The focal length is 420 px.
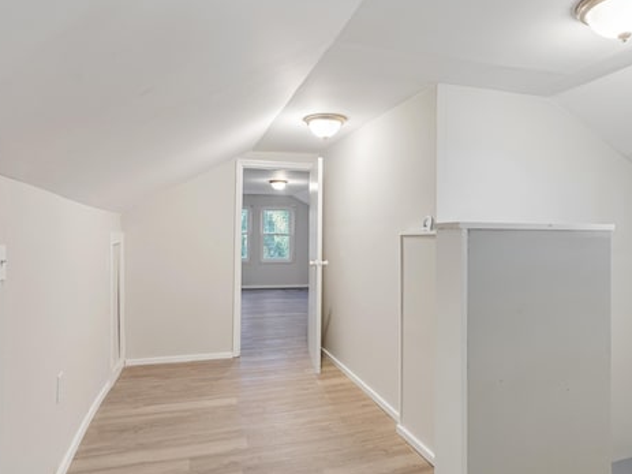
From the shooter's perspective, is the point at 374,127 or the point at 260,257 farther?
the point at 260,257

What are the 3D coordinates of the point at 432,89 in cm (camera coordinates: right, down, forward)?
(68, -85, 244)

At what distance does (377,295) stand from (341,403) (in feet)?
2.78

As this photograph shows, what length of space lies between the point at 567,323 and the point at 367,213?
81.2 inches

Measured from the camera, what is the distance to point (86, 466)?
217 centimetres

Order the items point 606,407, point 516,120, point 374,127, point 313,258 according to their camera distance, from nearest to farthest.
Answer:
point 606,407
point 516,120
point 374,127
point 313,258

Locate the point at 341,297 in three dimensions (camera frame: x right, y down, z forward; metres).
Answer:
(0.25, 0.58, 3.94)

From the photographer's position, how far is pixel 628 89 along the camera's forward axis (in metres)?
2.29

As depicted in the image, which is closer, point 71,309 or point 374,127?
point 71,309

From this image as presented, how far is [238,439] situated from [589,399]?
1901 millimetres

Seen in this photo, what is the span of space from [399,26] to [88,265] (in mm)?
2243

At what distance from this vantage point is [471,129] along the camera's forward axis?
2.44 meters

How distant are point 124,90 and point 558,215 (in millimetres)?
2530

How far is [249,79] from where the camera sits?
1836 mm

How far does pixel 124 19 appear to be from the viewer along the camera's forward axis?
914mm

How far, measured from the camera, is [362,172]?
342 centimetres

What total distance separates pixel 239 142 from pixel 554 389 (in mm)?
2756

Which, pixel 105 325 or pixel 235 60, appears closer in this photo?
pixel 235 60

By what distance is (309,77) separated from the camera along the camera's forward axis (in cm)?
233

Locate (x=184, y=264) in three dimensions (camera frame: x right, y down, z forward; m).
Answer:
(-1.27, 0.27, 4.09)

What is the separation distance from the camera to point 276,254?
10096 millimetres

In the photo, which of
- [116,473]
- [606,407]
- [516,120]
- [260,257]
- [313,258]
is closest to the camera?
[606,407]

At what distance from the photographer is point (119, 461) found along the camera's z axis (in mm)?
2231
